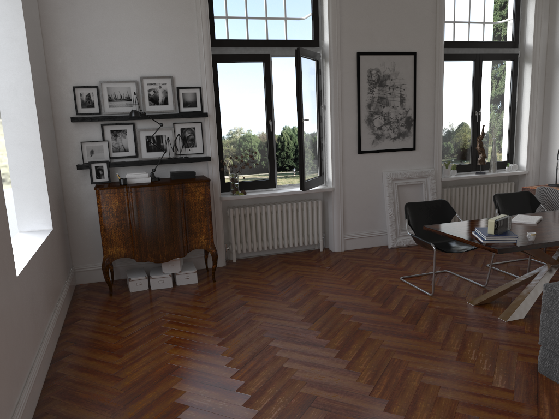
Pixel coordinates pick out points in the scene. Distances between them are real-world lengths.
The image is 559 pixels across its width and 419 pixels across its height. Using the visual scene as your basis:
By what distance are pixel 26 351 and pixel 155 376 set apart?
2.91 feet

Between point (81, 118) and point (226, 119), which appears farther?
point (226, 119)

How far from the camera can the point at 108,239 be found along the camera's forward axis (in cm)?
520

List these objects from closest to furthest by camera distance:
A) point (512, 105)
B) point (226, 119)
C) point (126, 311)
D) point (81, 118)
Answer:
point (126, 311)
point (81, 118)
point (226, 119)
point (512, 105)

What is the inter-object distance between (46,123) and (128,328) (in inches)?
89.1

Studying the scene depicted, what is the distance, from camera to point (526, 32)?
7235 millimetres

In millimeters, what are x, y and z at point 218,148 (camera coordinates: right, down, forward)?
(-790, -927, 6281)

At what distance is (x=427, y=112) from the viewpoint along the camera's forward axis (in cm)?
681

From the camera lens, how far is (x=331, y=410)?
3032 mm

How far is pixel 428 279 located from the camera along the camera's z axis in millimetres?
5432

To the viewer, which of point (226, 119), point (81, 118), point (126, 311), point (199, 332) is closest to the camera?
point (199, 332)

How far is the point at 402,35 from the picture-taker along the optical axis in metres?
6.49

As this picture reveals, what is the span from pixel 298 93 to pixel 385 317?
294cm

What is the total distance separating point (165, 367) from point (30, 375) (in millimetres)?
920

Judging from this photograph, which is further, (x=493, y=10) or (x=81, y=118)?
(x=493, y=10)

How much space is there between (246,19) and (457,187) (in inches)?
154

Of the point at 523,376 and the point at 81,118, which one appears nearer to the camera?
the point at 523,376

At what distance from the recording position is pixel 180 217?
17.5 ft

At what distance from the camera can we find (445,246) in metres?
5.18

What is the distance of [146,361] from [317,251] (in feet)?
11.4

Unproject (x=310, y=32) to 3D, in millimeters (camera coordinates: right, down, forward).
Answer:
(408, -2486, 6410)

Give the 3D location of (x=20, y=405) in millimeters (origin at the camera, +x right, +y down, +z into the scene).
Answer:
(-1522, 1091, 2843)

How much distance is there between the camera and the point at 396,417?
115 inches
